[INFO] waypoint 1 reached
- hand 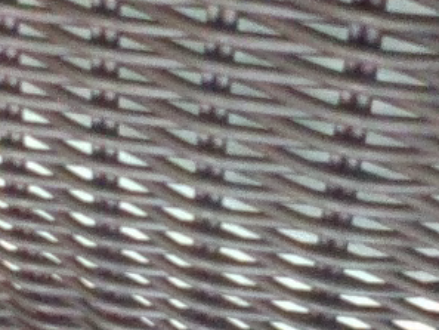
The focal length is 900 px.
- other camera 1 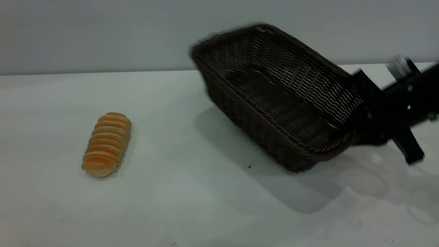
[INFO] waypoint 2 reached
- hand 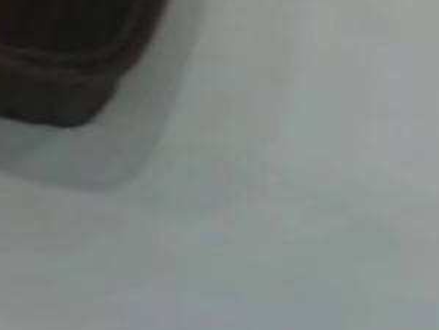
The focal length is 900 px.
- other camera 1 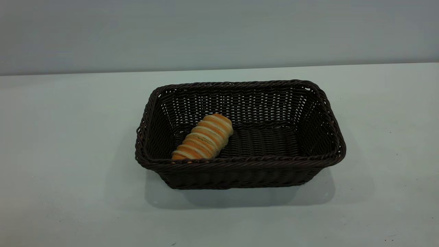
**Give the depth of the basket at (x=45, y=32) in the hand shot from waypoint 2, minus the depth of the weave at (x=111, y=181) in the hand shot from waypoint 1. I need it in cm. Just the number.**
34.7

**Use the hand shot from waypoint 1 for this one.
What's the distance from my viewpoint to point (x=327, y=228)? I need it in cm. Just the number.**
17.8

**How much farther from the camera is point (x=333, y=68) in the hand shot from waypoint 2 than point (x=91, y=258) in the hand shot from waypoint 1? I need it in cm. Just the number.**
35.0

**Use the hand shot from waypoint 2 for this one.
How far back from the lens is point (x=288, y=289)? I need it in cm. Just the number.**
47.1

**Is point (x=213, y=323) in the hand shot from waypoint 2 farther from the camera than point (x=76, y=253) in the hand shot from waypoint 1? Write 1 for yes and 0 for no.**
1

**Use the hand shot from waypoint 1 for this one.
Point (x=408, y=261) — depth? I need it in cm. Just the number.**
17.4

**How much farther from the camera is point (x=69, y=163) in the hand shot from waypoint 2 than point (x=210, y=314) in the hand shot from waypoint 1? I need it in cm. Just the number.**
30.8

